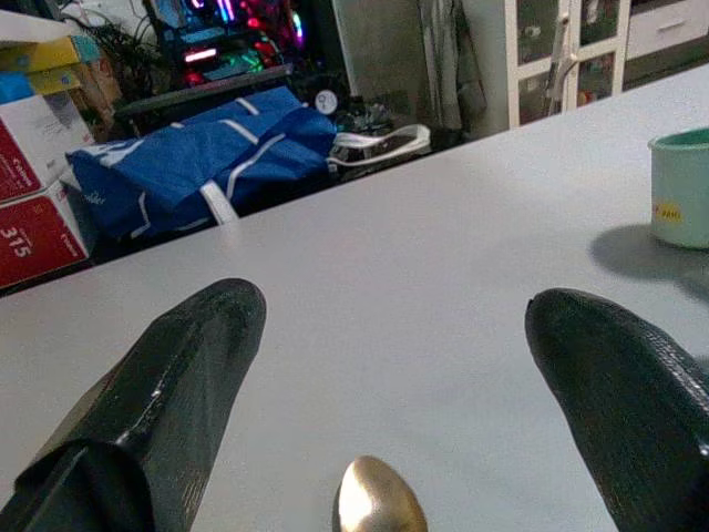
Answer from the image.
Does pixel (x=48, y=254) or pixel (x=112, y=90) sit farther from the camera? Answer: pixel (x=112, y=90)
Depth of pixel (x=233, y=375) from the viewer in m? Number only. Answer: 0.088
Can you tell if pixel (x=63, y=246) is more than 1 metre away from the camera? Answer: nope
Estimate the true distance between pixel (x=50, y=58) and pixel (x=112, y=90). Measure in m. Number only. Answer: 0.283
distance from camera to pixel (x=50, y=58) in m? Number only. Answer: 0.612
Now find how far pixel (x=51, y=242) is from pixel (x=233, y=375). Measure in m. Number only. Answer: 0.588
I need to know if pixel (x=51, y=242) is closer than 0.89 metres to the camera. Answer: yep
